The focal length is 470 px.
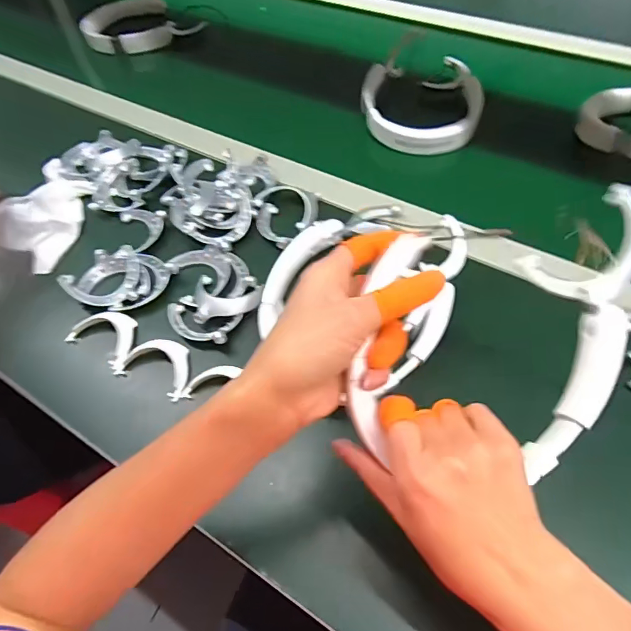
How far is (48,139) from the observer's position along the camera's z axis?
1.132m

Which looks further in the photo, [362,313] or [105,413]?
[105,413]

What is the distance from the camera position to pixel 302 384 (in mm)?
236

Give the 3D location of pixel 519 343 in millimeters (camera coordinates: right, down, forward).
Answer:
(175, 25, 402)

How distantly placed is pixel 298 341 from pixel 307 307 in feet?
0.068

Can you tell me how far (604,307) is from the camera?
286 mm

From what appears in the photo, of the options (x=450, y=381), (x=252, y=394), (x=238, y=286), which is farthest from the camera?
(x=238, y=286)

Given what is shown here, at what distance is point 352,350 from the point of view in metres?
0.238

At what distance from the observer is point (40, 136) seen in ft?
3.661

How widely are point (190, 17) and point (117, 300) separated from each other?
622mm

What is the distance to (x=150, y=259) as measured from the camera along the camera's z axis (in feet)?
1.642

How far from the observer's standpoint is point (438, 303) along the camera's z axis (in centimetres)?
40.3

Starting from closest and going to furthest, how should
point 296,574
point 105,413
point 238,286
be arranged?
point 238,286
point 296,574
point 105,413

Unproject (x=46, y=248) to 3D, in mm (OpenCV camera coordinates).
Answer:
(-298, -73, 520)

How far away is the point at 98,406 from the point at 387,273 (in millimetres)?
602

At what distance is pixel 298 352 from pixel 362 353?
4.6 cm

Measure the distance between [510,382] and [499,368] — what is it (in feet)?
0.048

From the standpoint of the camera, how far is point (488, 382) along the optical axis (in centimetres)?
40.2

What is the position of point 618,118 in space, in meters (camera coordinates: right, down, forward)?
(0.396, -0.256, 0.629)

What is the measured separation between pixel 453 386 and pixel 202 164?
0.376 m

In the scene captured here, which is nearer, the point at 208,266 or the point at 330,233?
the point at 330,233

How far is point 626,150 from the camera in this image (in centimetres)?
52.7
